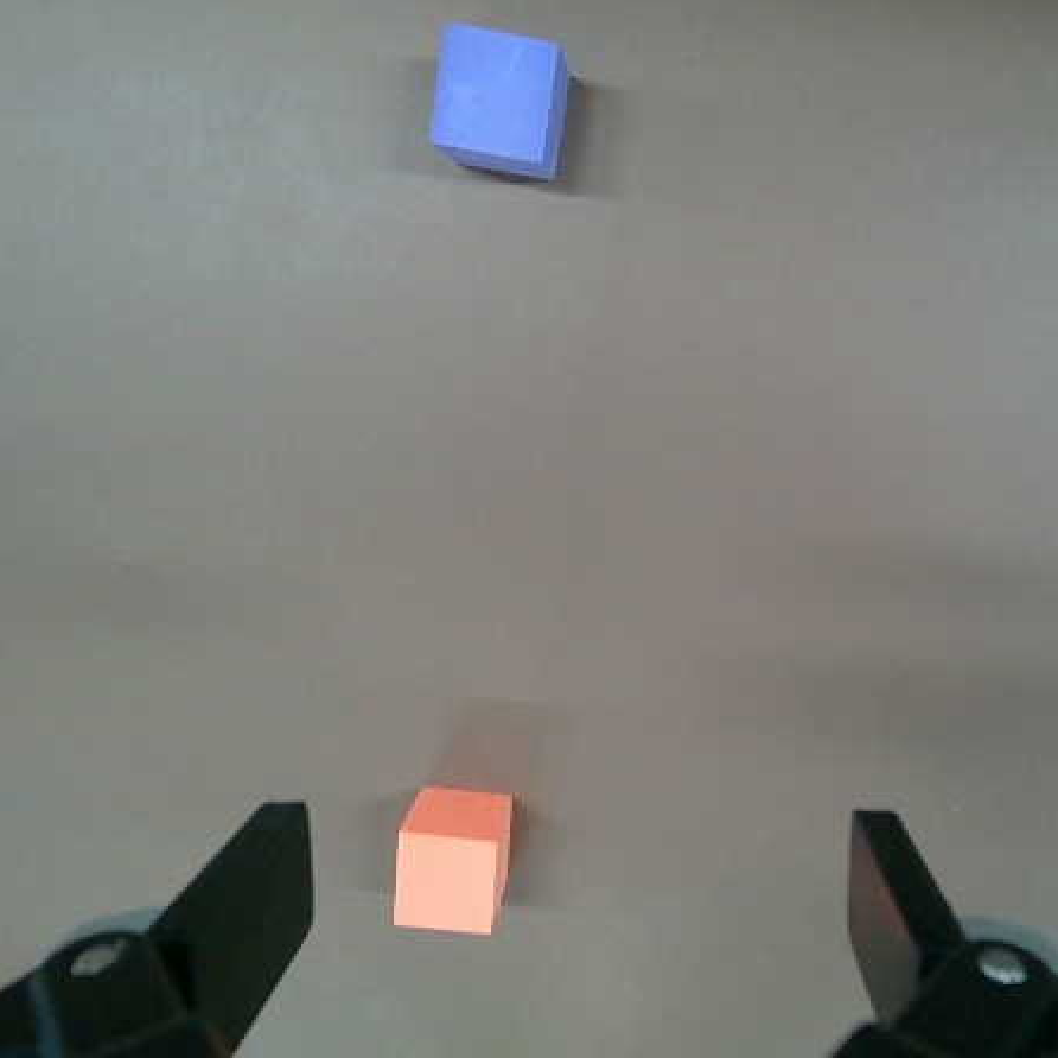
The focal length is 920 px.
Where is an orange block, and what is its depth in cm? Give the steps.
Location: (451, 857)
Edge pixels: (444, 932), (459, 788)
Span in the image = √((459 − 444)² + (932 − 788)²) = 145 px
Real span ≈ 8.5 cm
Distance from the camera = focal length × real span / span in the image = 920 × 8.5 / 145 = 53.9 cm
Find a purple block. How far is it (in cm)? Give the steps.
Location: (504, 100)
Edge pixels: (490, 169), (511, 33)
Span in the image = √((511 − 490)² + (169 − 33)²) = 138 px
Real span ≈ 6.7 cm
Distance from the camera = focal length × real span / span in the image = 920 × 6.7 / 138 = 44.7 cm
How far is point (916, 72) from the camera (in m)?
0.525
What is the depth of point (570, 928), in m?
0.624
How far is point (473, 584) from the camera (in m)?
0.580
